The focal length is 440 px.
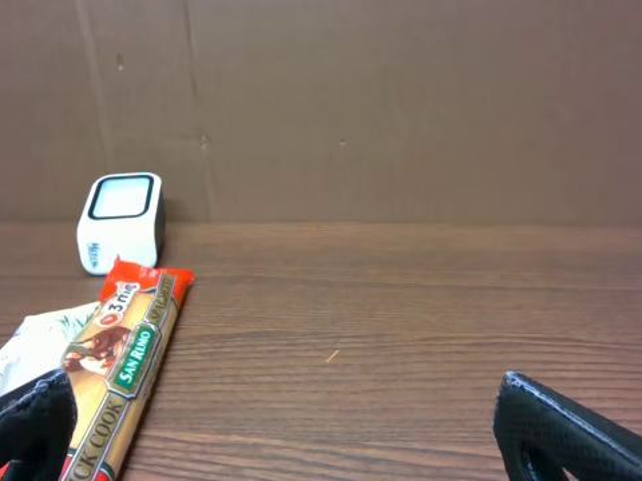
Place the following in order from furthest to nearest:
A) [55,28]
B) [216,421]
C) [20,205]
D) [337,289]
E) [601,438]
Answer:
[20,205] → [55,28] → [337,289] → [216,421] → [601,438]

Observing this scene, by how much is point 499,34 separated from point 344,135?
8.67 inches

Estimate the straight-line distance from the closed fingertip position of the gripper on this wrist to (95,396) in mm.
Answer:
246

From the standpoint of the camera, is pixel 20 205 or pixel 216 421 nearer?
pixel 216 421

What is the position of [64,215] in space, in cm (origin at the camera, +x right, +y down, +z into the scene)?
(-40.9, -4.0, 65.8)

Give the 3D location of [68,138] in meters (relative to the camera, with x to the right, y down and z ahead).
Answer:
(-0.368, -0.150, 0.600)

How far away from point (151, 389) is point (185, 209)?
358 mm

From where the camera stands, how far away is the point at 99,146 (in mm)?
606

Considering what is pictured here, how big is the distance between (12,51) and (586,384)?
753mm

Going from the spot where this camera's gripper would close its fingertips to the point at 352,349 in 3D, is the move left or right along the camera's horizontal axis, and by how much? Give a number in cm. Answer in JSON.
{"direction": "right", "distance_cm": 3.6}

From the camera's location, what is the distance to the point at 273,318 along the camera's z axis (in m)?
0.432

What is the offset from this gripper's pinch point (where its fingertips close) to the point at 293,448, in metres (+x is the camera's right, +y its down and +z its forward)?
(-0.011, 0.109, 0.204)

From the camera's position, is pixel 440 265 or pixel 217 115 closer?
pixel 440 265

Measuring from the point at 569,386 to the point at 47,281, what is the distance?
1.779ft

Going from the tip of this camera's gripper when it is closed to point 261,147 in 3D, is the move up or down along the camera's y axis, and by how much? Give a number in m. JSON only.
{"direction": "up", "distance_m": 0.166}

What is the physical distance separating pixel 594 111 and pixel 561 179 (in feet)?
0.308

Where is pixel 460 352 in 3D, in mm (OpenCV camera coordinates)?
(122, 99, 395)

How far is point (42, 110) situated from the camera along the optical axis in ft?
1.911

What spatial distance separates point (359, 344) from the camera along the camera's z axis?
1.318ft

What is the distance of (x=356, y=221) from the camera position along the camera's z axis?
25.86 inches

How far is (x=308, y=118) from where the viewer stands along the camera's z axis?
589mm

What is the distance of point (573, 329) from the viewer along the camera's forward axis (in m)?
0.430

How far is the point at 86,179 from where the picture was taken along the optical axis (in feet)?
2.063

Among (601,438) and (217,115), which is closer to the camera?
(601,438)

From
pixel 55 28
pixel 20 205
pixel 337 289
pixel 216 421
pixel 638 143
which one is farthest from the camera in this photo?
pixel 20 205

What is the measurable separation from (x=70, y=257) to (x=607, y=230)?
73.5 centimetres

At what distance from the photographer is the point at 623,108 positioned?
0.584 metres
